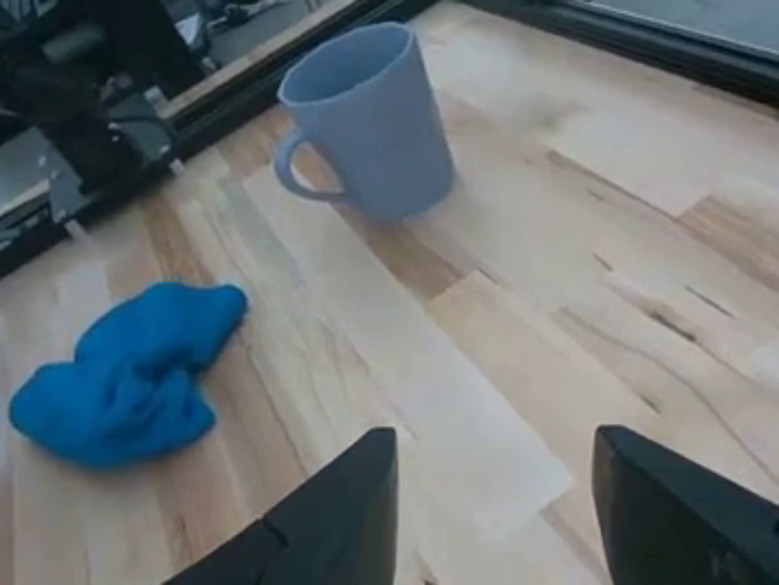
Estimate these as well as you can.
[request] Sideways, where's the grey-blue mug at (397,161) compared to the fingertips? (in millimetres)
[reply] For the grey-blue mug at (397,161): 29 mm to the left.
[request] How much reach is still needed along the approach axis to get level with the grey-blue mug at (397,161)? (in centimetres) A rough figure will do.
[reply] The grey-blue mug at (397,161): 35 cm.
